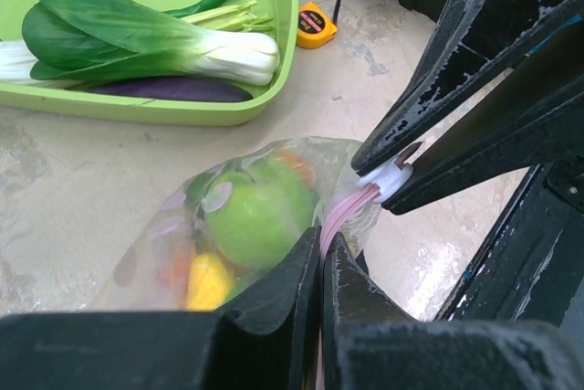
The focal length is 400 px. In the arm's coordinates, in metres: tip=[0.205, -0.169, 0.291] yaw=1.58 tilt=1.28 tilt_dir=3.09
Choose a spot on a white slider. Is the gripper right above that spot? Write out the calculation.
White slider: pixel (387, 175)
Where the gripper would land: (326, 237)
Gap right in the picture ≈ 0.010 m
Gap up in the picture ≈ 0.007 m
Picture right, in the arm's axes = (cos(yaw), sin(yaw)) = (cos(1.58), sin(1.58)) = (-0.009, 1.000)
Picture up, in the arm's axes = (-sin(yaw), cos(yaw)) = (-1.000, -0.009)
Move = gap right * picture right + gap up * picture up = 0.010 * (-0.009, 1.000) + 0.007 * (-1.000, -0.009) = (-0.007, 0.010) m
Target = tip + move = (0.205, -0.169) + (-0.007, 0.010) = (0.198, -0.159) m
Length of the move = sqrt((-0.007)^2 + 0.010^2) = 0.012 m
Lined up (within 0.02 m)? 0.012 < 0.02, so yes
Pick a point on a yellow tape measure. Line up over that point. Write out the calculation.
Yellow tape measure: pixel (317, 28)
Where the gripper would land: (326, 237)
Gap right in the picture ≈ 0.018 m (measured in the arm's xy plane; from this camera angle, the point appears left of the landing spot)
Gap up in the picture ≈ 0.351 m
Picture right, in the arm's axes = (cos(yaw), sin(yaw)) = (cos(1.58), sin(1.58)) = (-0.009, 1.000)
Picture up, in the arm's axes = (-sin(yaw), cos(yaw)) = (-1.000, -0.009)
Move = gap right * picture right + gap up * picture up = 0.018 * (-0.009, 1.000) + 0.351 * (-1.000, -0.009) = (-0.351, 0.015) m
Target = tip + move = (0.205, -0.169) + (-0.351, 0.015) = (-0.146, -0.154) m
Length of the move = sqrt((-0.351)^2 + 0.015^2) = 0.351 m
Lined up to begin with (within 0.02 m)? 0.351 >= 0.02, so no
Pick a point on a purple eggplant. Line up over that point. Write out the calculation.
Purple eggplant: pixel (196, 89)
Where the gripper would land: (326, 237)
Gap right in the picture ≈ -0.109 m
Gap up in the picture ≈ 0.216 m
Picture right, in the arm's axes = (cos(yaw), sin(yaw)) = (cos(1.58), sin(1.58)) = (-0.009, 1.000)
Picture up, in the arm's axes = (-sin(yaw), cos(yaw)) = (-1.000, -0.009)
Move = gap right * picture right + gap up * picture up = -0.109 * (-0.009, 1.000) + 0.216 * (-1.000, -0.009) = (-0.215, -0.111) m
Target = tip + move = (0.205, -0.169) + (-0.215, -0.111) = (-0.010, -0.280) m
Length of the move = sqrt((-0.215)^2 + (-0.111)^2) = 0.242 m
Lined up to begin with (within 0.02 m)? 0.242 >= 0.02, so no
